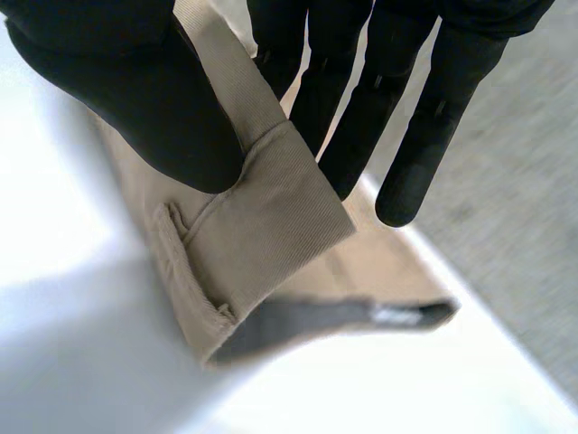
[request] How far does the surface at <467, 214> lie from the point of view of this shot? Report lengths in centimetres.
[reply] The surface at <467, 214> has a depth from the camera of 55.0 centimetres.
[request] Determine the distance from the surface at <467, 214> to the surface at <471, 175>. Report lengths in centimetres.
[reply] Going straight from the surface at <467, 214> to the surface at <471, 175> covers 6.0 centimetres.
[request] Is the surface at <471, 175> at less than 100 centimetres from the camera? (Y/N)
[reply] Y.
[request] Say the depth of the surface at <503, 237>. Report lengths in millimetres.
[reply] The camera is separated from the surface at <503, 237> by 526 millimetres.
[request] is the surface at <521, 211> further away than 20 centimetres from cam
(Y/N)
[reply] Y.
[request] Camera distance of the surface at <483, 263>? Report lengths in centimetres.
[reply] The depth of the surface at <483, 263> is 54.2 centimetres.
